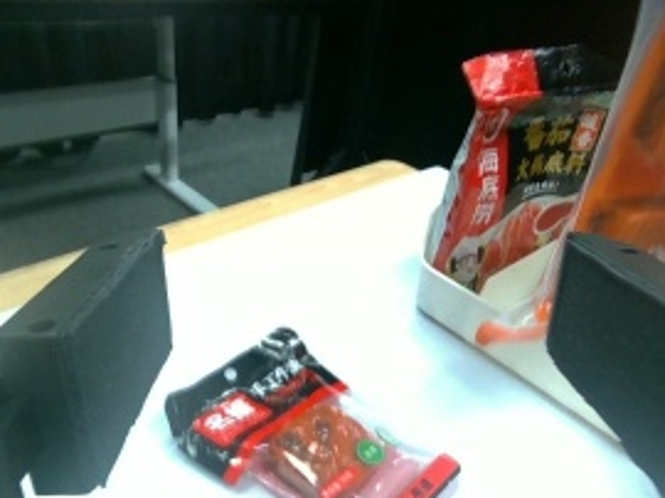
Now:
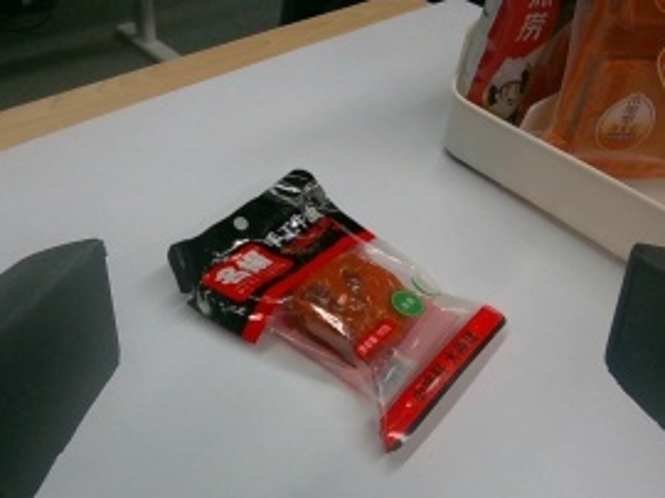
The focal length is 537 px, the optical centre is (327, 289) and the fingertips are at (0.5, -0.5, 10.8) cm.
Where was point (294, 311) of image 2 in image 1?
[270, 457]
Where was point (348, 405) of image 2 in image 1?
out of view
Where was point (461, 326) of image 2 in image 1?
[420, 473]
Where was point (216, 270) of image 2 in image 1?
[205, 416]
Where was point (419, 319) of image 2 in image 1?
[381, 466]
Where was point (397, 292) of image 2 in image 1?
[362, 440]
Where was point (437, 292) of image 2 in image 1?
[398, 441]
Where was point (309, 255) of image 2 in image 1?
[287, 404]
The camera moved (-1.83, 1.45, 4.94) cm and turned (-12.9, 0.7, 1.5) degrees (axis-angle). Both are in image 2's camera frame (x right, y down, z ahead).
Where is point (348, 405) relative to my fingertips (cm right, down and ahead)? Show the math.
Same point in image 1: out of view, so can't triangulate
Estimated depth ≈ 25.1 cm
Right of the camera = (x − centre x) × depth / focal length = (348 − 327) × 25.1 / 537 = 1.0 cm
Down from the camera = (y − centre y) × depth / focal length = (405 − 289) × 25.1 / 537 = 5.4 cm
Offset = (right, down, depth) − fingertips = (1.0, 5.4, 25.1) − (0.5, -0.5, 10.8) = (0.5, 5.9, 14.3) cm
Would closing now pinch that exact spot? no
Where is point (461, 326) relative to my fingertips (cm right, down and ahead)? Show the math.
Same point in image 1: (420, 473)
Lens distortion: small
With the camera's turn undone = (420, 473) rotated by (12.9, -0.7, -1.5) degrees = (412, 343)
Shift in x = 412 − 461 = -49 px
Pixels from centre = 412 − 327 = 85 px
Depth = (focal length × move right − pixels from centre × move ahead) / shift = (537 × (-1.83) − 85 × 4.94) / (-49) = (-982.71 − 419.9) / (-49) = -1402.61 / (-49) = 28.6 cm
Right of the camera = (x − centre x) × depth / focal length = (461 − 327) × 28.6 / 537 = 7.1 cm
Down from the camera = (y − centre y) × depth / focal length = (326 − 289) × 28.6 / 537 = 2.0 cm
Offset = (right, down, depth) − fingertips = (7.1, 2.0, 28.6) − (0.5, -0.5, 10.8) = (6.6, 2.5, 17.8) cm
Would closing now pinch that exact spot? no
